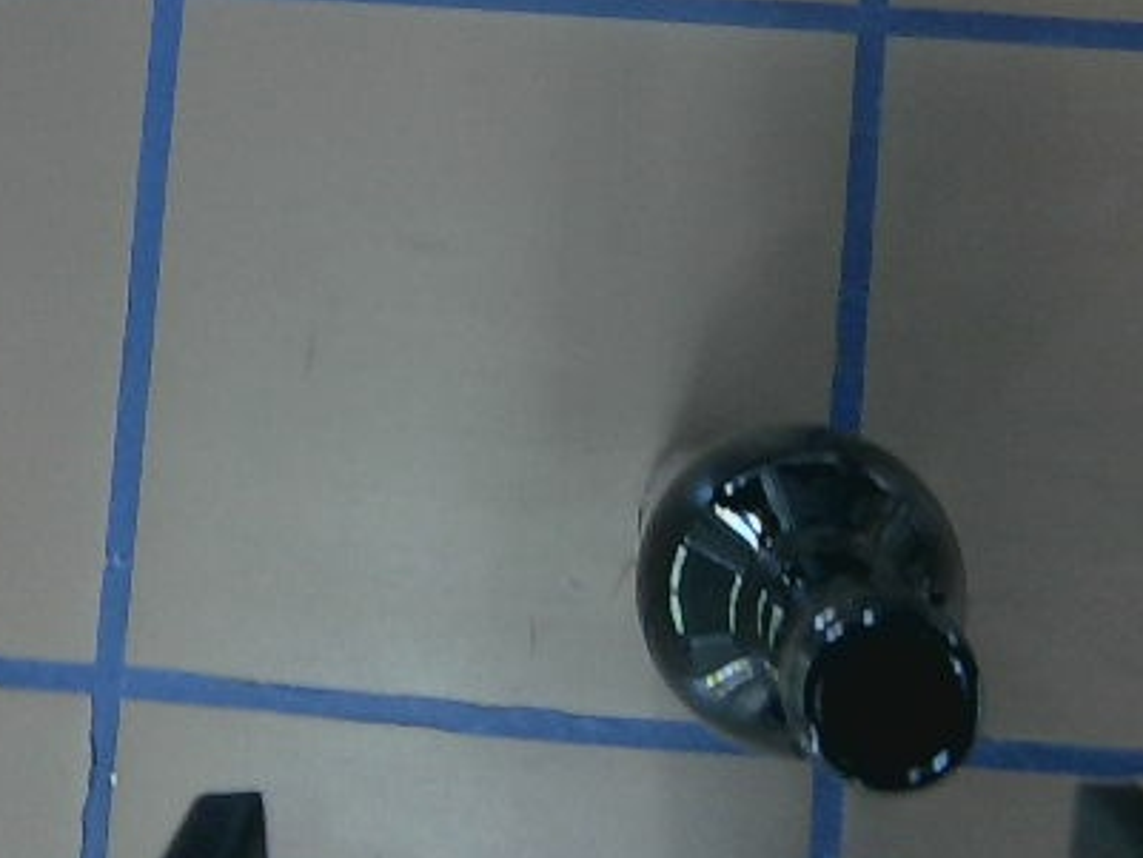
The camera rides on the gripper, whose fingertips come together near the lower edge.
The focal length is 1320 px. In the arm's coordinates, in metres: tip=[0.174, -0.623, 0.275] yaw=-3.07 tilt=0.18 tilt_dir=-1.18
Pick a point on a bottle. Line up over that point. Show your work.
Bottle: pixel (799, 562)
Spot straight below the gripper: (647, 621)
Gap right in the picture: about 0.033 m
Gap up in the picture: about 0.017 m
Picture right, in the arm's axes = (cos(yaw), sin(yaw)) = (cos(-3.07), sin(-3.07)) = (-0.997, -0.072)
Picture up, in the arm's axes = (-sin(yaw), cos(yaw)) = (0.072, -0.997)
Move = gap right * picture right + gap up * picture up = 0.033 * (-0.997, -0.072) + 0.017 * (0.072, -0.997) = (-0.032, -0.019) m
Goal = tip + move = (0.174, -0.623) + (-0.032, -0.019) = (0.142, -0.642) m
Length of the move = sqrt((-0.032)^2 + (-0.019)^2) = 0.037 m
Already lined up (within 0.02 m)? 0.037 >= 0.02, so no
